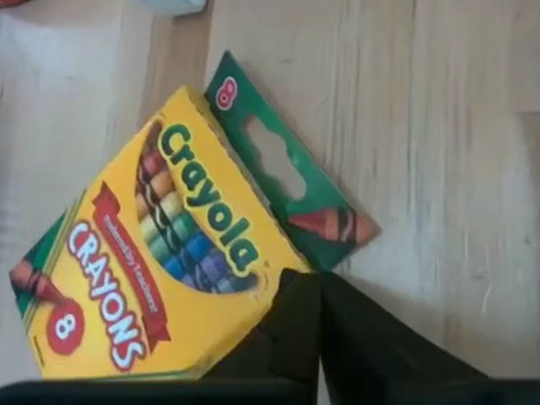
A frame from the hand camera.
Which sits in front relative to the camera, the surface at (396,365) or the surface at (96,218)? The surface at (396,365).
How far is the surface at (348,87) from me, looking through this camera? 11.6 centimetres.
What's the camera's distance to the surface at (34,346)? 14.9 centimetres.
Does the camera see the surface at (384,342) from a shorter distance than the crayon box near (151,249)? Write 1 for yes and 0 for no. 1
how far is the crayon box near (151,249) from the surface at (431,55) in real life 9.5 centimetres.
how about the surface at (249,154), is it farther than 30 centimetres from the camera
Write 1 for yes and 0 for no. 0
Quick one: depth of the surface at (431,55)? 10.7 centimetres.
